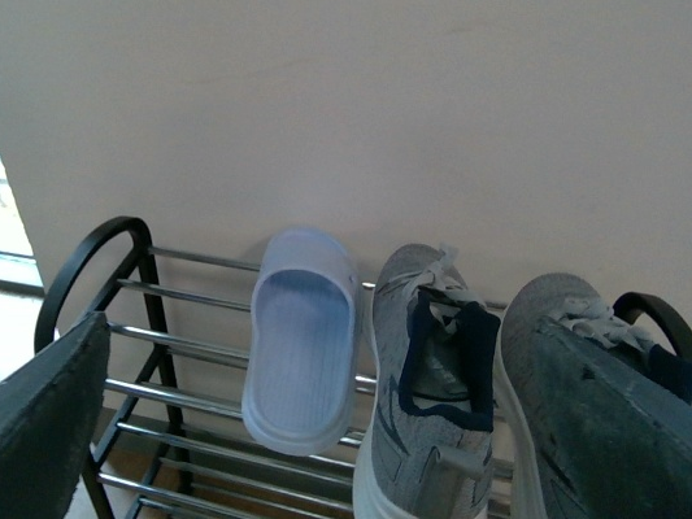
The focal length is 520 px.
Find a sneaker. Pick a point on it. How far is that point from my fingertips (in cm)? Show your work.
Where the fingertips would meet: pixel (318, 329), depth ≈ 10.0 cm
Sneaker: pixel (423, 466), depth ≈ 26.7 cm
Forward = object depth − fingertip depth = 26.7 − 10.0 = 16.7 cm
Right of the fingertips ≈ 6.8 cm
Down from the fingertips ≈ 10.9 cm
Total distance = √(forward² + right² + down²) = √(16.7² + 6.8² + 10.9²) = 21.1 cm
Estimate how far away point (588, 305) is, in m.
0.352
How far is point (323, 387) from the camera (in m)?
0.417
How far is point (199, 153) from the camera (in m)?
0.540
